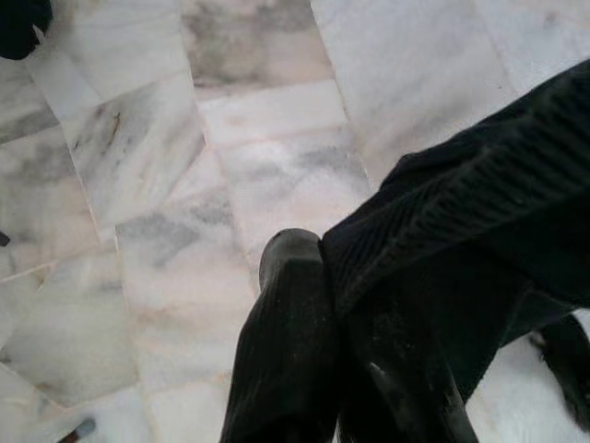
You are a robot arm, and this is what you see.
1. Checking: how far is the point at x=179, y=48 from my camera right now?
85.1 centimeters
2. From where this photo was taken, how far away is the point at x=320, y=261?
7.0 centimeters
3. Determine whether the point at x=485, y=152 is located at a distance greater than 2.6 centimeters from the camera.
yes
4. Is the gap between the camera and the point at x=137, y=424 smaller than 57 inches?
yes
